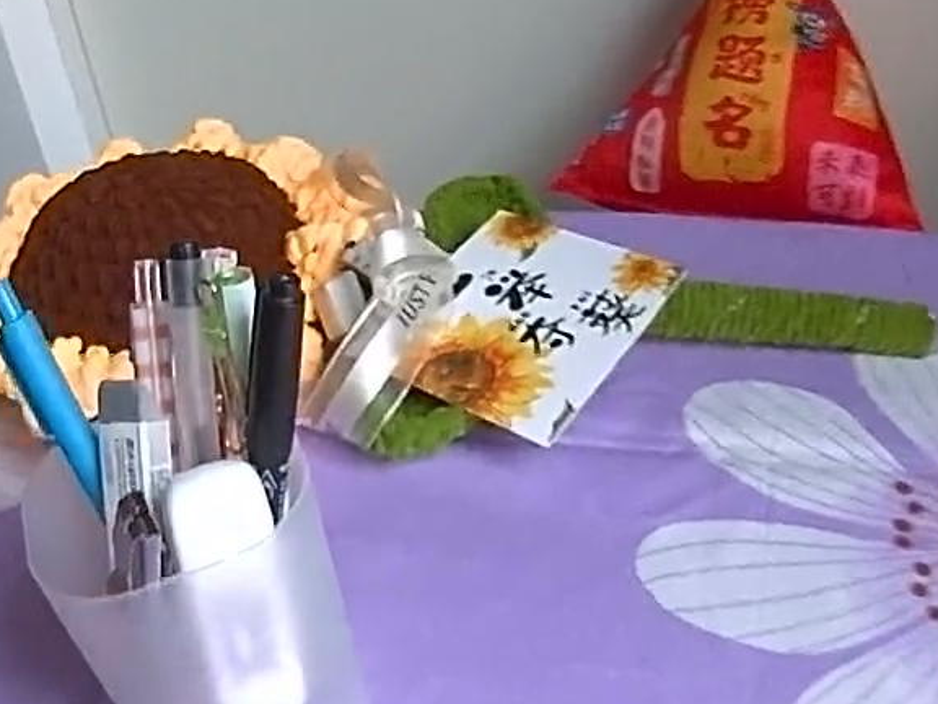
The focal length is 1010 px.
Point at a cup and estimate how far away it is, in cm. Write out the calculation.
Position in the image: (238, 646)
Edges: (75, 645), (336, 580)
Apparent size = √((336 - 75)² + (645 - 580)²) = 269 px
Physical size ≈ 6.5 cm
Depth = focal length · physical size / apparent size = 1010 · 6.5 / 269 = 24.4 cm
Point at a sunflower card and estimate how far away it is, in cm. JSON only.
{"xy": [546, 308], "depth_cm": 37.9}
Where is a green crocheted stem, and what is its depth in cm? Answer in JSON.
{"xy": [745, 315], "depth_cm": 37.8}
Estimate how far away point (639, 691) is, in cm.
28.2
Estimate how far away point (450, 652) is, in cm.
30.2
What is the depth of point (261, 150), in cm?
46.2
